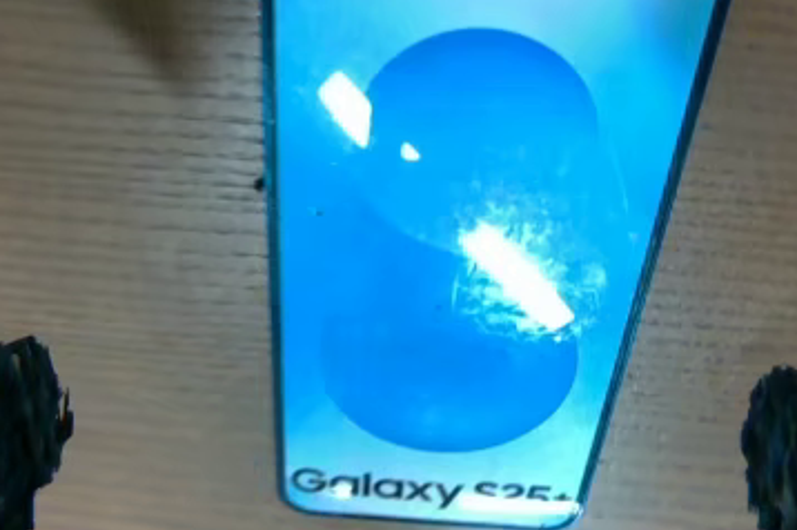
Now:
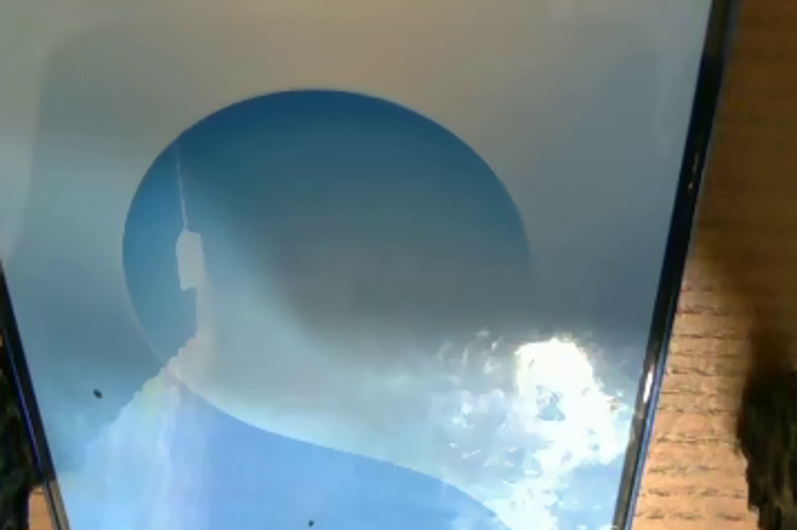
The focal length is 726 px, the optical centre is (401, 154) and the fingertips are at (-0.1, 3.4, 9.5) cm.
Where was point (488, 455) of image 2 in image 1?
[558, 263]
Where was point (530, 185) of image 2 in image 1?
[601, 88]
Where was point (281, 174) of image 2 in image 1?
[458, 82]
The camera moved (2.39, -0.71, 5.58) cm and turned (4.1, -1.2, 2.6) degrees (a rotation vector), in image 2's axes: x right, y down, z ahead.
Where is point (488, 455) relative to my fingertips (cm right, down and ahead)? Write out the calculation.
In image 1: (558, 263)
Lens distortion: small
Without the rotation = (558, 263) rotated by (-4.1, 1.2, -2.6) degrees = (582, 310)
Parallax in y = 310 − 455 = -145 px
Pixels from centre = 310 − 154 = 156 px
Depth = (focal length × move down − pixels from centre × move ahead) / parallax = (726 × (-0.71) − 156 × 5.58) / (-145) = (-515.46 − 870.48) / (-145) = -1385.94 / (-145) = 9.6 cm
Right of the camera = (x − centre x) × depth / focal length = (488 − 401) × 9.6 / 726 = 1.2 cm
Down from the camera = (y − centre y) × depth / focal length = (455 − 154) × 9.6 / 726 = 4.0 cm
Offset = (right, down, depth) − fingertips = (1.2, 4.0, 9.6) − (-0.1, 3.4, 9.5) = (1.3, 0.6, 0.1) cm
Between the fingers? yes
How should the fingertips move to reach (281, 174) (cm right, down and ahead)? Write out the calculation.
In image 1: (458, 82)
Lens distortion: small
Without the rotation = (458, 82) rotated by (-4.1, 1.2, -2.6) degrees = (471, 131)
Parallax in x = 471 − 281 = 190 px
Pixels from centre = 471 − 401 = 70 px
Depth = (focal length × move right − pixels from centre × move ahead) / parallax = (726 × 2.39 − 70 × 5.58) / 190 = (1735.14 − 390.6) / 190 = 1344.54 / 190 = 7.1 cm
Right of the camera = (x − centre x) × depth / focal length = (281 − 401) × 7.1 / 726 = -1.2 cm
Down from the camera = (y − centre y) × depth / focal length = (174 − 154) × 7.1 / 726 = 0.2 cm
Offset = (right, down, depth) − fingertips = (-1.2, 0.2, 7.1) − (-0.1, 3.4, 9.5) = (-1.1, -3.2, -2.4) cm
Between the fingers? no
